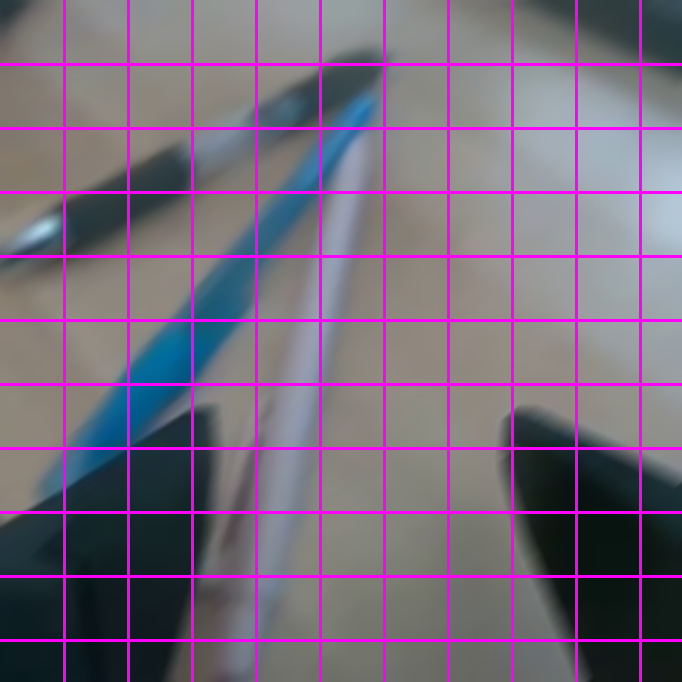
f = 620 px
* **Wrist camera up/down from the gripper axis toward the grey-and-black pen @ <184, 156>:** Up
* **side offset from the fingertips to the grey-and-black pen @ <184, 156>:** Left 46 mm
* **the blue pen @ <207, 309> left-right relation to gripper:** Left
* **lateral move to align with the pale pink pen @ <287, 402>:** Left 17 mm
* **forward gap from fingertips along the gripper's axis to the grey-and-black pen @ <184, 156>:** 76 mm
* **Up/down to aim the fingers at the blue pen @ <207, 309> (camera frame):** Up
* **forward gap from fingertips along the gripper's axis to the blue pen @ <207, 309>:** 41 mm
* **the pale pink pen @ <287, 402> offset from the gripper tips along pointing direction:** 22 mm
